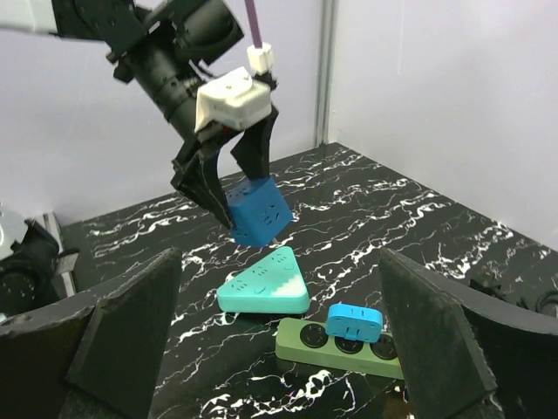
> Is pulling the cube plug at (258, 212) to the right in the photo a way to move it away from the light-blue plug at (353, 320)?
no
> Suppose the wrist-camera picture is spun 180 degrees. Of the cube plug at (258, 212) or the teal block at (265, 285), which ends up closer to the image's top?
the teal block
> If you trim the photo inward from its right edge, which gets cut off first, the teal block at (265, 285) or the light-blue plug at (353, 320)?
the light-blue plug
